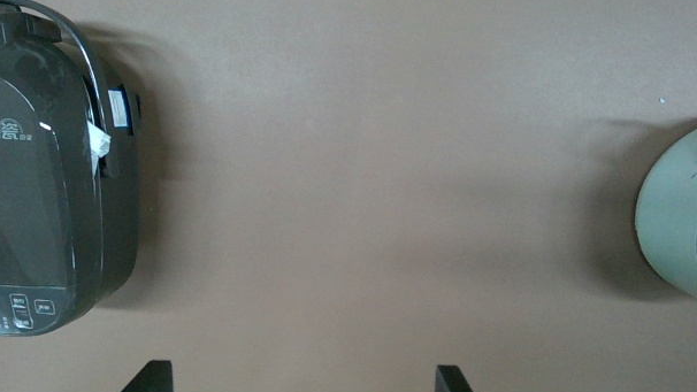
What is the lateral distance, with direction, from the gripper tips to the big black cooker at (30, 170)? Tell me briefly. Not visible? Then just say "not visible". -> Roughly 29.9 cm to the left for the big black cooker at (30, 170).
